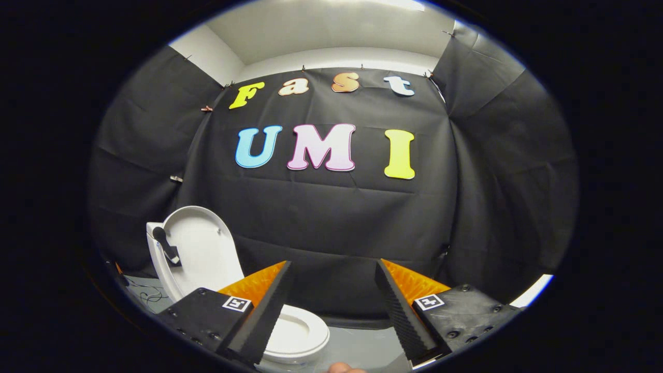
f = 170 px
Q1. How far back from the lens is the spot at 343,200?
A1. Somewhere near 0.808 m.

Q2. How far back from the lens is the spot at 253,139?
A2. Somewhere near 1.028 m.

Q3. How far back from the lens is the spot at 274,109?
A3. Somewhere near 1.076 m.

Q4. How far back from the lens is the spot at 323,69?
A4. Somewhere near 1.151 m.

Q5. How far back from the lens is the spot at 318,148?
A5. Somewhere near 0.908 m.

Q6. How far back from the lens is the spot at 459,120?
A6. Somewhere near 0.790 m.

